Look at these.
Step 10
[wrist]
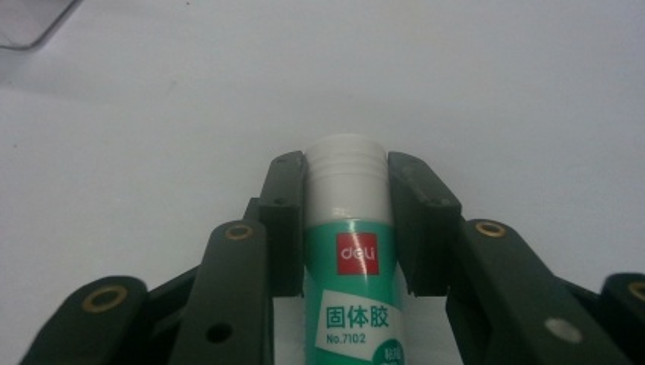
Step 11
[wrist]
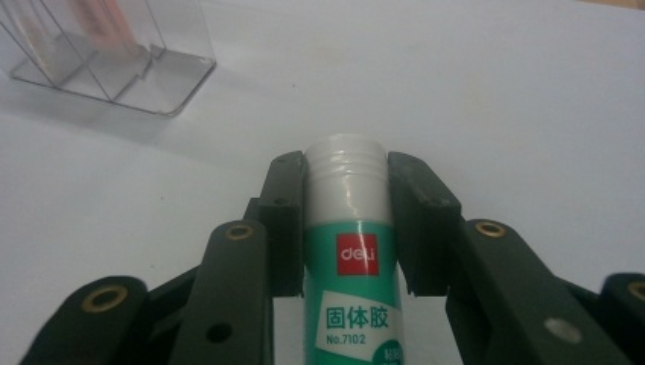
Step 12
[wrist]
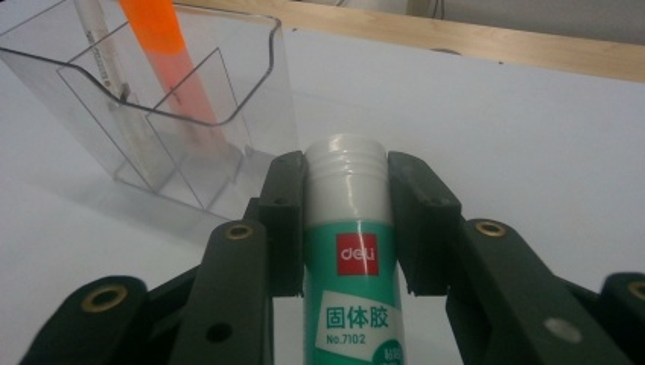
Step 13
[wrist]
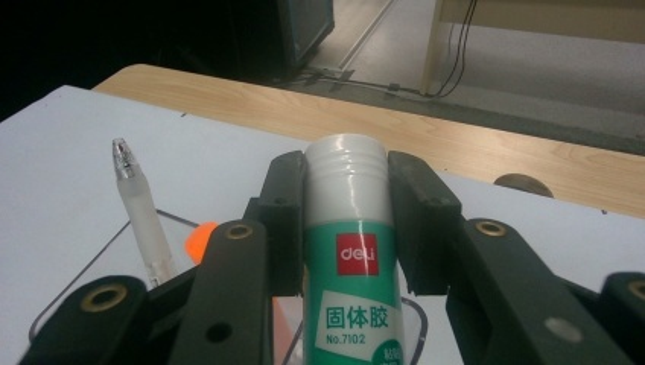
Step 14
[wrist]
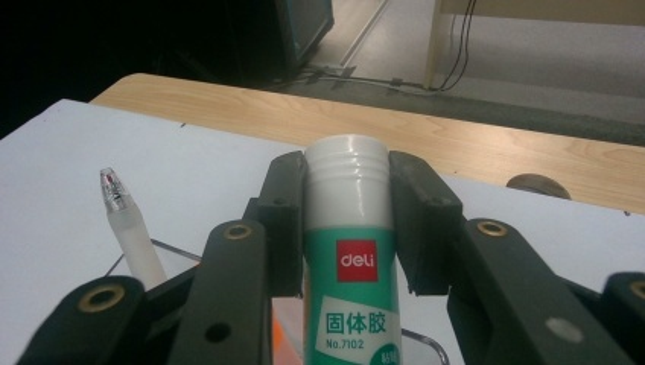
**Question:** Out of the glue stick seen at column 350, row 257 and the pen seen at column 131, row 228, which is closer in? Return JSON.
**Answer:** {"answer": "glue stick"}

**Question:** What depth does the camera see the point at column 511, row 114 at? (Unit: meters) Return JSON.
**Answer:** {"answer_m": 1.334}

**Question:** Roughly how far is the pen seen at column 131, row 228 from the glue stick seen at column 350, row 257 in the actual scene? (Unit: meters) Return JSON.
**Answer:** {"answer_m": 0.092}

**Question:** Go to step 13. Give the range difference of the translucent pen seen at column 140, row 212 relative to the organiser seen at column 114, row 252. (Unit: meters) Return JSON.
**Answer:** {"answer_m": -0.116}

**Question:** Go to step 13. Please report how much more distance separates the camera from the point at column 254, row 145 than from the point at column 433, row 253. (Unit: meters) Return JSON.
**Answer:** {"answer_m": 0.247}

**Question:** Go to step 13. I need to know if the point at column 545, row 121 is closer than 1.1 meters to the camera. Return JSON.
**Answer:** {"answer": false}

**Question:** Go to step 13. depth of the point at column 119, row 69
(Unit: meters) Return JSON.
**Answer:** {"answer_m": 1.208}

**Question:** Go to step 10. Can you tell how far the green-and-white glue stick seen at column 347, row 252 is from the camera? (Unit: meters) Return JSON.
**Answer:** {"answer_m": 0.082}

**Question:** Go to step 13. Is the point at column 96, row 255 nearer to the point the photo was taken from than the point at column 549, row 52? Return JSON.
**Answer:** {"answer": true}

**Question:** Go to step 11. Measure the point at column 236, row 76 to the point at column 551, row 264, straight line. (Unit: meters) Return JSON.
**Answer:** {"answer_m": 0.207}

